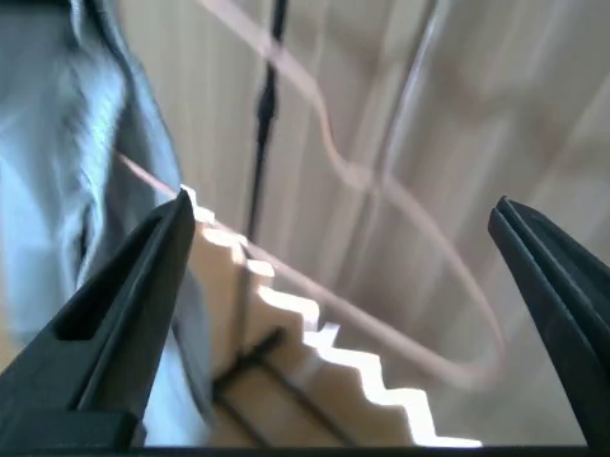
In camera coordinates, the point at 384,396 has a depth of 44.2 in.
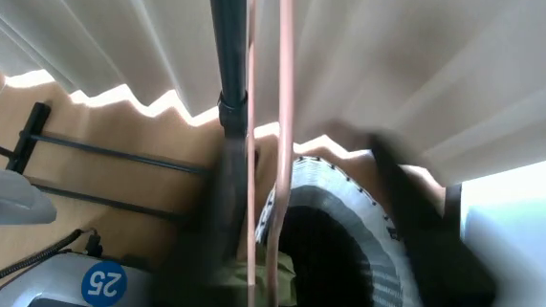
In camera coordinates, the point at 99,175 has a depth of 39.3 in.
